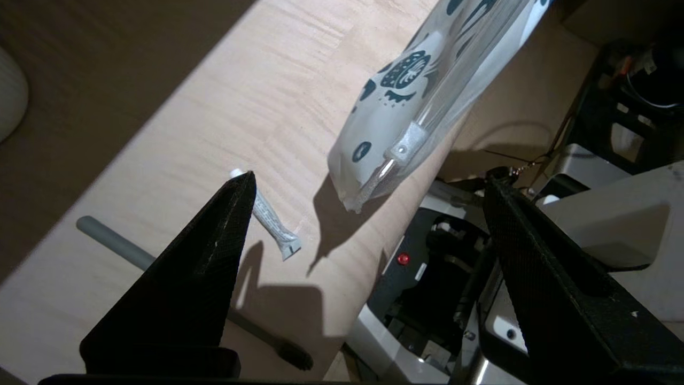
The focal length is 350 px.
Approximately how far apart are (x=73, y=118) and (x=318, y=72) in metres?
0.182

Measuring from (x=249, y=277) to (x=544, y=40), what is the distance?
148.0cm

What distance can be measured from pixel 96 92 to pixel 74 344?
173mm

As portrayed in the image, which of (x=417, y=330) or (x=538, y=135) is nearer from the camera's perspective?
(x=417, y=330)

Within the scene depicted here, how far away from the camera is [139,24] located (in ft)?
0.892

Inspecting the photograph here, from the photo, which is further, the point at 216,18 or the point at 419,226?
the point at 419,226

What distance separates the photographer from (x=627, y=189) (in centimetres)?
31.9

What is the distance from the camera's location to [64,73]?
0.254m

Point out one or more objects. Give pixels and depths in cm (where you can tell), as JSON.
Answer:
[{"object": "small white tube", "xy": [272, 222], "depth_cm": 24.5}, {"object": "bag", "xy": [406, 107]}]

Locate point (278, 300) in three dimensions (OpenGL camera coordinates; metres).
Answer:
(-0.043, -0.071, -0.241)

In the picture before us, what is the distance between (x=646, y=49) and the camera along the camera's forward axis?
1.594 feet

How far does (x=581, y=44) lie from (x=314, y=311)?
1.584 m

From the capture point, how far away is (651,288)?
0.795 feet

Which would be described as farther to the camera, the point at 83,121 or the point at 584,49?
the point at 584,49

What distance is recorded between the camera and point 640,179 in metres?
0.309

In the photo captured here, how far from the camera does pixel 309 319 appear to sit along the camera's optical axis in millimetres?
242

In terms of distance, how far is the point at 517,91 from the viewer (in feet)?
3.962

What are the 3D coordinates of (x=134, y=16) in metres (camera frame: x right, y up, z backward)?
(-0.162, 0.142, -0.273)
